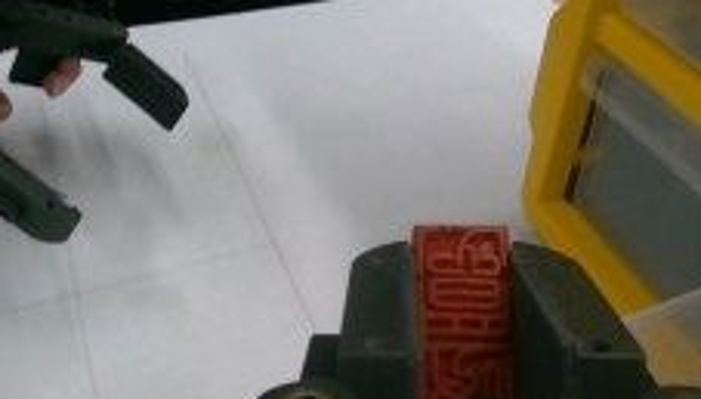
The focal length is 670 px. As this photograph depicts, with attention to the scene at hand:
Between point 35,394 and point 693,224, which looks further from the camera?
point 35,394

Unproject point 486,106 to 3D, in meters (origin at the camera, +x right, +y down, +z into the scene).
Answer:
(0.088, -0.059, 0.433)

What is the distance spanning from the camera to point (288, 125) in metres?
0.411

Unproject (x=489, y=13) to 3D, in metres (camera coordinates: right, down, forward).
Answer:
(0.110, -0.144, 0.536)

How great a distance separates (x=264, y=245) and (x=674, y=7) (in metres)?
0.205

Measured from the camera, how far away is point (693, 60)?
0.226 m

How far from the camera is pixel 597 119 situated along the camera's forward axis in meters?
0.287

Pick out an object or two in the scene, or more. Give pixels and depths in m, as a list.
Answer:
- red block [461, 347]: 0.093 m

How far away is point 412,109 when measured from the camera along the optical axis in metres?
0.429

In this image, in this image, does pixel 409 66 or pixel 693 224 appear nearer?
pixel 693 224

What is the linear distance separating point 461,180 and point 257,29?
0.211 m

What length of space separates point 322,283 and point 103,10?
166 millimetres

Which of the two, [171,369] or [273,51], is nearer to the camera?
[171,369]

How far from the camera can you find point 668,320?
170 millimetres

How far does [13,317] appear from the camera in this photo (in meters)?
0.297

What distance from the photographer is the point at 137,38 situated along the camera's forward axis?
0.487 metres

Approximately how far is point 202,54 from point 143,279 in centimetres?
20.8

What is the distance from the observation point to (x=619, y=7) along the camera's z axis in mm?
256
